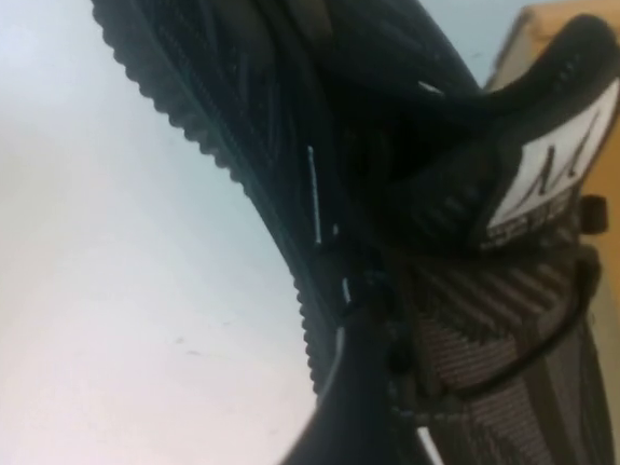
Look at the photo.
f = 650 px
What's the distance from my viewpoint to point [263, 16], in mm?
It's 155 millimetres away.
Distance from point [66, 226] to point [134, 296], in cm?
Just about 6.8 centimetres.
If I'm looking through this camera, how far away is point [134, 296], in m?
Estimated at 0.411 metres.
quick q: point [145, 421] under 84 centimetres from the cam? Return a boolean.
true
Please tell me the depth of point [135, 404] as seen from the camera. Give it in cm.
About 38.9 centimetres from the camera.
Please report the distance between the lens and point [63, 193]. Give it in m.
Roughly 0.432 metres from the viewpoint.
